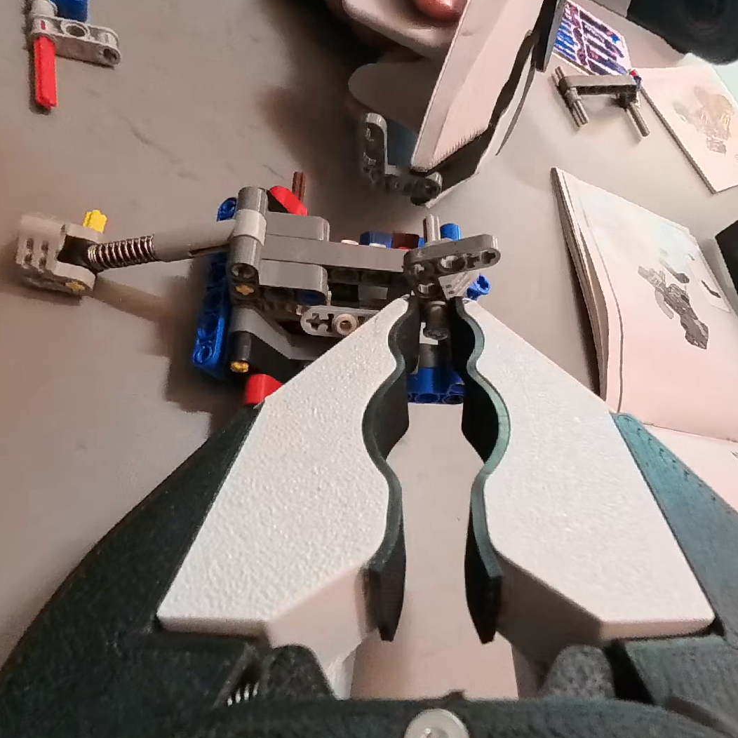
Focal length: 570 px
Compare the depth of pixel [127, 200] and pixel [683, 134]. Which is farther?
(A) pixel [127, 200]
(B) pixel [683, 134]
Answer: (B) pixel [683, 134]
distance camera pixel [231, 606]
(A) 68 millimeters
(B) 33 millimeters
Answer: (A) 68 millimeters
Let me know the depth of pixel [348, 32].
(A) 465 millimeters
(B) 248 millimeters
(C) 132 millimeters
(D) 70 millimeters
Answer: (B) 248 millimeters
